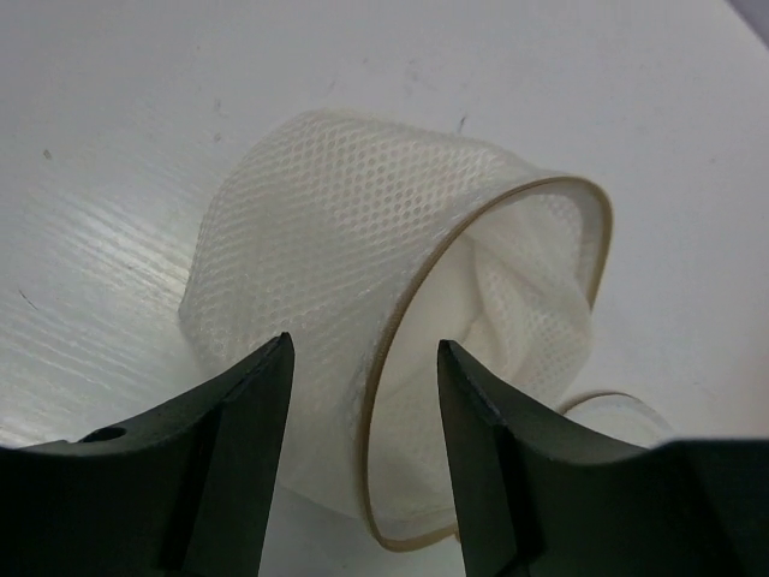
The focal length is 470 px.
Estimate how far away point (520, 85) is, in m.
0.286
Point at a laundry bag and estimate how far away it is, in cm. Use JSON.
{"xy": [369, 237], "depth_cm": 22.1}
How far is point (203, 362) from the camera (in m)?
0.196
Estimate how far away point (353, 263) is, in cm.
21.6
